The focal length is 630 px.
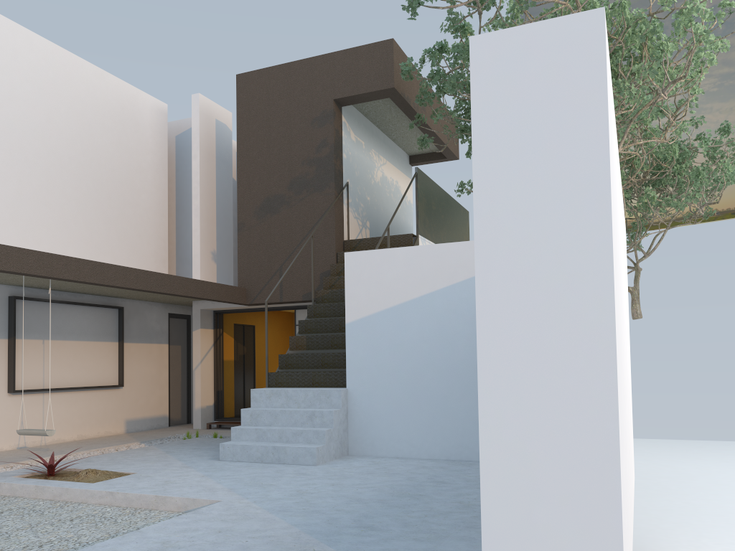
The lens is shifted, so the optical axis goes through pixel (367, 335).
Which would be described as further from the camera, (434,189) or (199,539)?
(434,189)

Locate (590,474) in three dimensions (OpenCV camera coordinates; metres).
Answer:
(0.77, 0.48, 2.20)

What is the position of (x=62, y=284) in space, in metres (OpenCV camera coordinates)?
(-4.06, -0.68, 8.44)

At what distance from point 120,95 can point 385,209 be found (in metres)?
4.82

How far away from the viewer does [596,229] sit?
2216mm

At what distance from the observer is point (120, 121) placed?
10.4 metres

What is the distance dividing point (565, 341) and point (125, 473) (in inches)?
198

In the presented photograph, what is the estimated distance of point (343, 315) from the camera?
8349mm

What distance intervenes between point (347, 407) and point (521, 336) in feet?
15.8

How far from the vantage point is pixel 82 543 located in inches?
159

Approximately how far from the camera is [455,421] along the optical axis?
21.3 feet

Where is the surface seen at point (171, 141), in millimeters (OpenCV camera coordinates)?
(-3773, -3738, 12224)

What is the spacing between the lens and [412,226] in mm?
12842

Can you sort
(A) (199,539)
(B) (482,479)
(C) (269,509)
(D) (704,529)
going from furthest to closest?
(D) (704,529) > (C) (269,509) > (A) (199,539) > (B) (482,479)

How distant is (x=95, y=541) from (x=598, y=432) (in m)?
3.33

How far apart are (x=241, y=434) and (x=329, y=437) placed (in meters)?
1.02

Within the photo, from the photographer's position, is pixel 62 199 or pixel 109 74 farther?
pixel 109 74

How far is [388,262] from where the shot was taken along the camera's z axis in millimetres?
6857

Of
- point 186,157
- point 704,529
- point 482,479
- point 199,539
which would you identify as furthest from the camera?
point 186,157

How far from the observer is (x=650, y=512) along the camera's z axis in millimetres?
7236

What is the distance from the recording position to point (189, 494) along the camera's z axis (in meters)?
4.96

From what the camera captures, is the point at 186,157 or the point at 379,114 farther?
the point at 186,157

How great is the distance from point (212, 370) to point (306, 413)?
4782 millimetres
